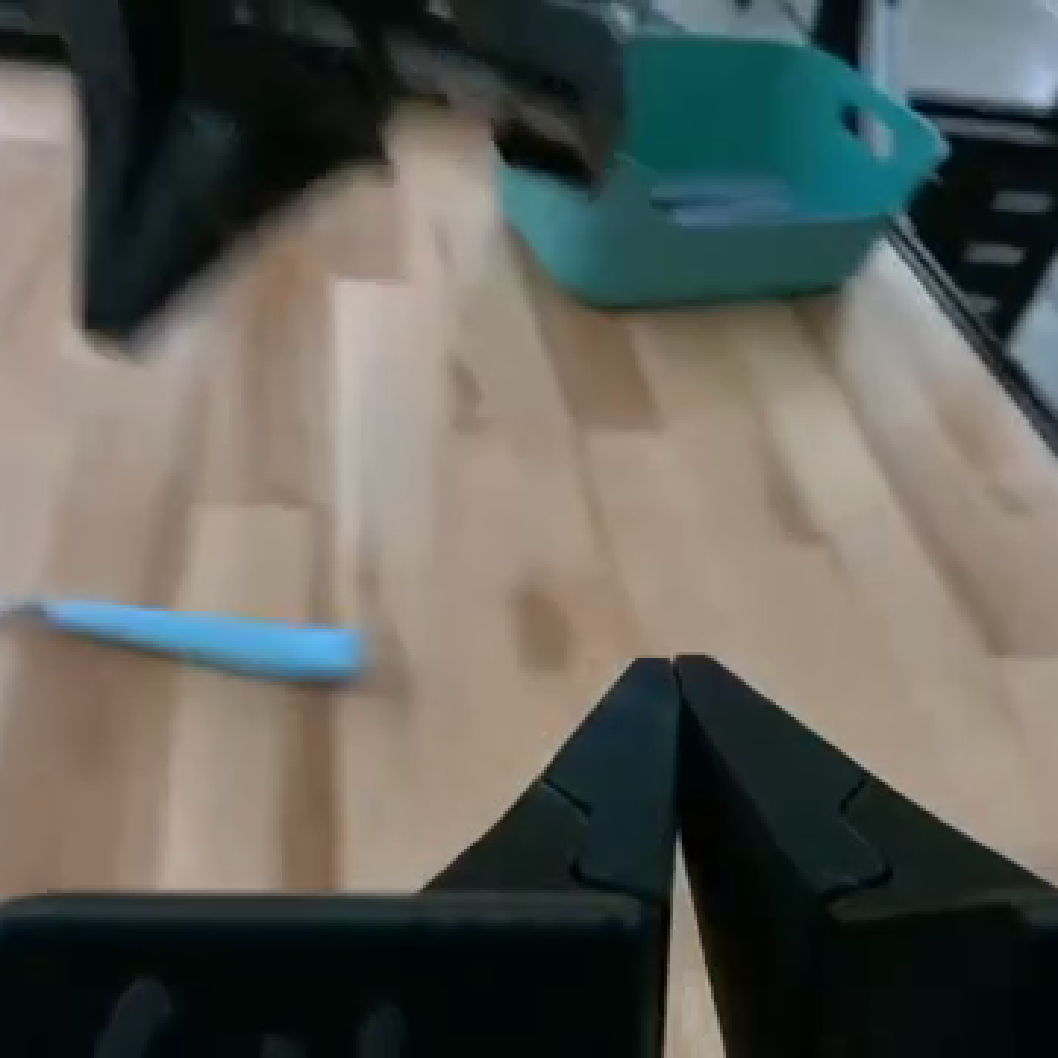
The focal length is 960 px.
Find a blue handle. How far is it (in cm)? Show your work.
Location: (265, 648)
Opposite edges: (55, 624), (364, 660)
Apparent size = sqrt((364 - 55)**2 + (660 - 624)**2) = 311 px
Physical size ~ 8.7 cm
Depth = focal length * physical size / apparent size = 960 * 8.7 / 311 = 26.9 cm
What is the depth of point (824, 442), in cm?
40.3
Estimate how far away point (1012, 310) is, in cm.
75.5
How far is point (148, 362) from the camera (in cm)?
36.2
